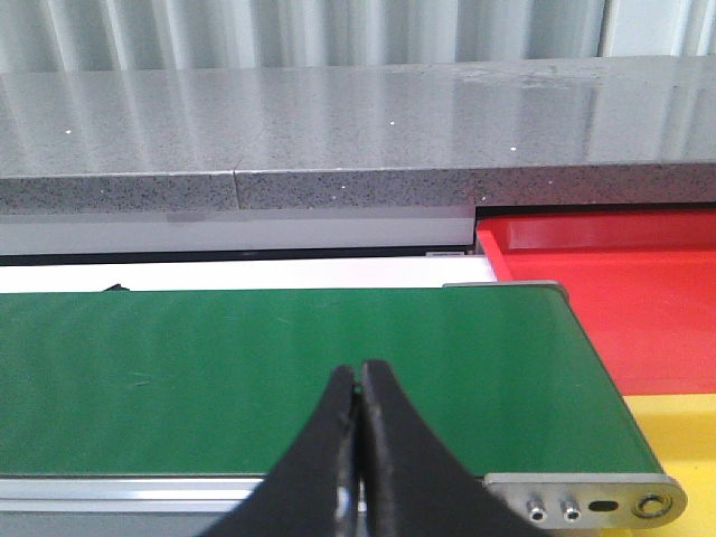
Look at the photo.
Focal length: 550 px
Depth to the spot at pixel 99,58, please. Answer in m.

0.98 m.

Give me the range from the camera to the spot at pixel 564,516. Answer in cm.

22 cm.

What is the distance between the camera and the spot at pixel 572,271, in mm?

508 mm.

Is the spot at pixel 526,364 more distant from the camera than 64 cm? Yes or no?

No.

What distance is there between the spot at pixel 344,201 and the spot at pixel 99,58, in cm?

71 cm.

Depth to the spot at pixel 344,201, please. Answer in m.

0.51 m.

